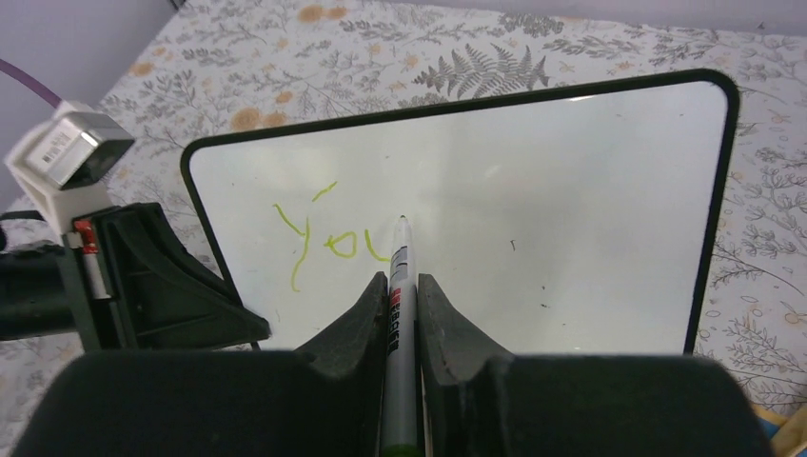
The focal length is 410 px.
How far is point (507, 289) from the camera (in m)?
0.269
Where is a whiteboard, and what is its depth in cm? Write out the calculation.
Pixel: (550, 192)
Opposite edges: (201, 215), (709, 215)
Apparent size = 709 - 201 = 508 px
Actual size ≈ 30.1 cm
Depth = focal length × actual size / apparent size = 410 × 30.1 / 508 = 24.3 cm
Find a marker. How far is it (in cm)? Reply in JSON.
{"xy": [399, 411], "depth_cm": 8.7}
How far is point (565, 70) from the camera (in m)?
0.464
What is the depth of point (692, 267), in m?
0.241
